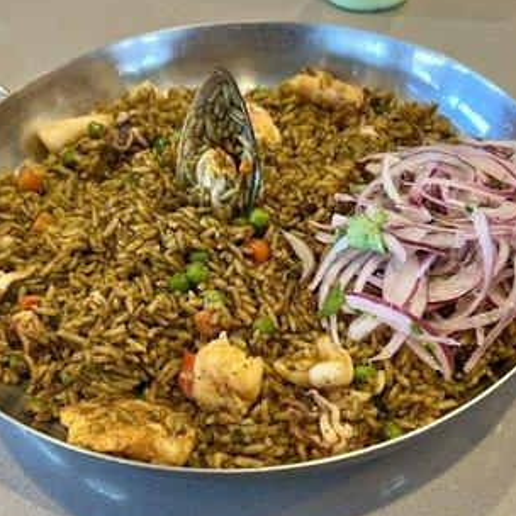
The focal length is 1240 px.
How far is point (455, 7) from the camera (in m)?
0.646
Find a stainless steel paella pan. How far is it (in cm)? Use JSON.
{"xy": [185, 70], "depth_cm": 55.7}
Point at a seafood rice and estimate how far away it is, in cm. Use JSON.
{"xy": [192, 286], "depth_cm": 44.0}
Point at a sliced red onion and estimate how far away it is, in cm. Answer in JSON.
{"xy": [457, 245], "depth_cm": 42.9}
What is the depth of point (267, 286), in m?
0.438
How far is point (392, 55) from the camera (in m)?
0.542
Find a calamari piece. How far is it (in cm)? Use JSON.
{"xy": [129, 430], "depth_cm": 38.7}
